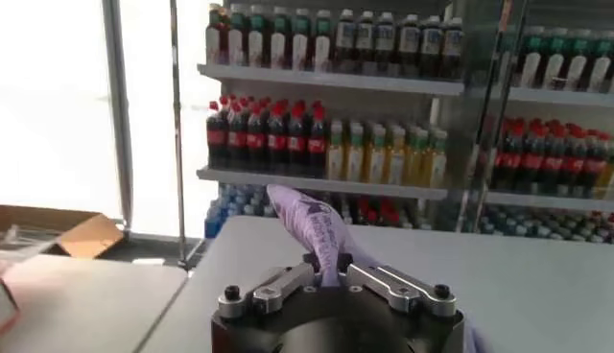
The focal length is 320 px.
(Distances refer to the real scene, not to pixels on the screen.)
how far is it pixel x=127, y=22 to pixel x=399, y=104 141.7 cm.
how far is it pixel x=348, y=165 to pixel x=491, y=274 67.6 cm.
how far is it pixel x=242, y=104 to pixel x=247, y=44 22.5 cm.
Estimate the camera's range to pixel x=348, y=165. 110.7 cm.
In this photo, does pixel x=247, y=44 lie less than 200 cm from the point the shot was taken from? Yes.
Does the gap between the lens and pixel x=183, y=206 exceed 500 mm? Yes.
